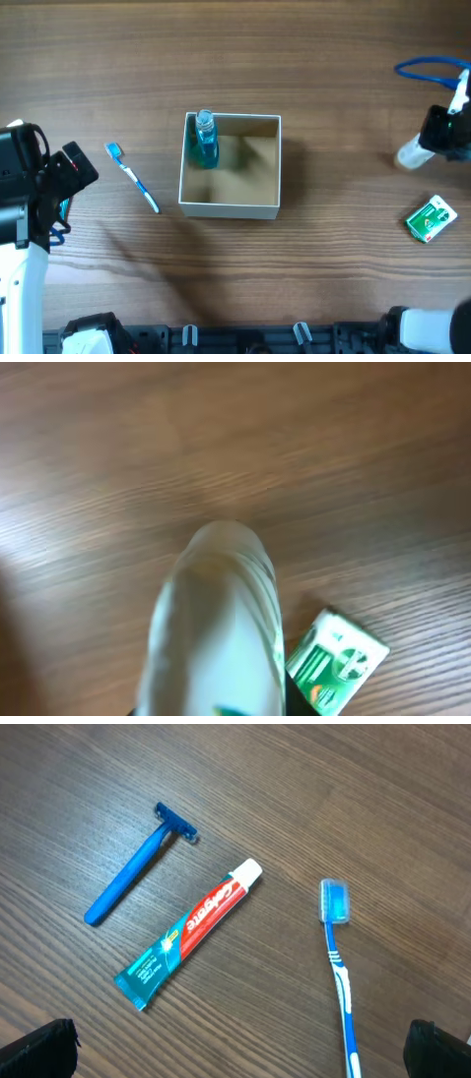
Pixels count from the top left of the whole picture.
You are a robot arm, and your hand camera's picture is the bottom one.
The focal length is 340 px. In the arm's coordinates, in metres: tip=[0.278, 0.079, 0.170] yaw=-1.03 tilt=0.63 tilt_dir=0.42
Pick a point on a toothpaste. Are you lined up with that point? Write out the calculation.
Toothpaste: at (187, 935)
Where the gripper would land if it went straight down: (221, 995)
Gap right in the picture: about -0.028 m
Gap up in the picture: about 0.045 m
Picture right, in the arm's axes = (cos(yaw), sin(yaw)) = (cos(-1.03), sin(-1.03)) = (0.515, -0.857)
Picture up, in the arm's axes = (-sin(yaw), cos(yaw)) = (0.857, 0.515)
Move = gap right * picture right + gap up * picture up = -0.028 * (0.515, -0.857) + 0.045 * (0.857, 0.515) = (0.024, 0.047) m
New position = tip + move = (0.278, 0.079) + (0.024, 0.047) = (0.302, 0.126) m
Length of the move = sqrt(0.024^2 + 0.047^2) = 0.053 m
Lined up (within 0.02 m)? 0.053 >= 0.02, so no
